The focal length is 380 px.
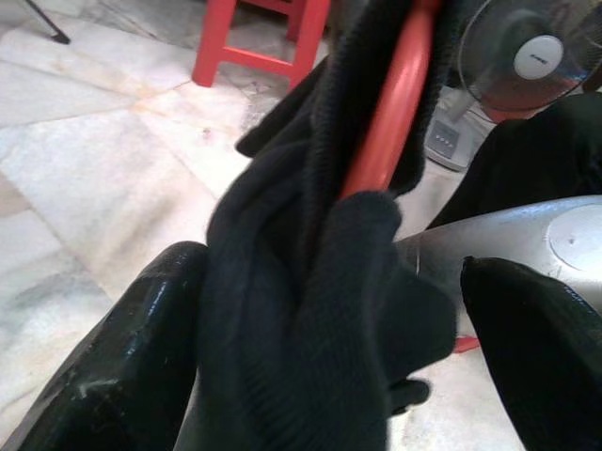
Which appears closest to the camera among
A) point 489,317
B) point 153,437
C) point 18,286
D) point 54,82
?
point 153,437

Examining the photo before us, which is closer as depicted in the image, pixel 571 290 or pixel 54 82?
pixel 571 290

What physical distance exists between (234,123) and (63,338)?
0.663 m

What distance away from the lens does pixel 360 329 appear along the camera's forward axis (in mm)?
62

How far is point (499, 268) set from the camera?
88 millimetres

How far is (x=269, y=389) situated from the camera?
61 mm

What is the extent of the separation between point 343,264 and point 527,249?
23.5 cm

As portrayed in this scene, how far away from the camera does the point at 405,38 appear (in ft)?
0.255

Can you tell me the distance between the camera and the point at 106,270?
2.522ft

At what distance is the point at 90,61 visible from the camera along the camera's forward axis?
39.60 inches

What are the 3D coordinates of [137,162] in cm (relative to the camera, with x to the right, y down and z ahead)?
(-39.4, -15.7, 90.8)

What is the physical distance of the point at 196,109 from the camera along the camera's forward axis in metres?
1.040

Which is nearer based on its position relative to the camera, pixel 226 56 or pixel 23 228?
pixel 23 228

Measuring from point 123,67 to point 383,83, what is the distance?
3.774ft

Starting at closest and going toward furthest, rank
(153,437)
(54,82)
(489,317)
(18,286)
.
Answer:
1. (153,437)
2. (489,317)
3. (18,286)
4. (54,82)

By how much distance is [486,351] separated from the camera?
0.292 feet

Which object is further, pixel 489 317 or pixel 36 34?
pixel 36 34

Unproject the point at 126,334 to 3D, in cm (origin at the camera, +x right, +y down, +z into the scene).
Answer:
(-2.9, 1.7, 6.2)

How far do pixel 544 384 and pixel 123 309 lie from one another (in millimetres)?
77

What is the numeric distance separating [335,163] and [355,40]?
24mm

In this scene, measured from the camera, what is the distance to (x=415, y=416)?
0.820 meters

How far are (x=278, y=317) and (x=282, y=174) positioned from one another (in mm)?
40

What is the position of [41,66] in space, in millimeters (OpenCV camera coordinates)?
(-657, -409, 955)
